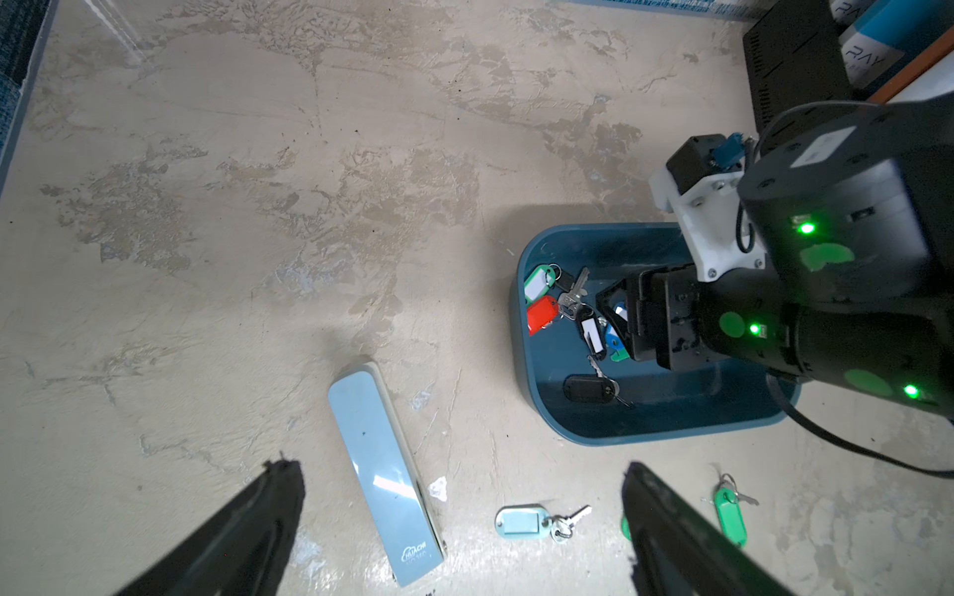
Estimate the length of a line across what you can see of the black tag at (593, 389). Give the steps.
Actual span ≈ 5.2 cm
Endpoints: (562, 389), (618, 389)
Span in pixels = 618 − 562 = 56 px
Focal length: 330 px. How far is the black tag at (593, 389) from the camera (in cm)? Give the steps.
Distance from the camera = focal length × actual span ÷ span in pixels = 330 × 5.2 ÷ 56 = 30.6 cm
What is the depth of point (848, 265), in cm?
12.8
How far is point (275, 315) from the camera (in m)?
0.295
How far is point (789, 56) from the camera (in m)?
0.403
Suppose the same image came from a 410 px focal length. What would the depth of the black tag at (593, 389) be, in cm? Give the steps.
Distance from the camera = focal length × actual span ÷ span in pixels = 410 × 5.2 ÷ 56 = 38.1 cm
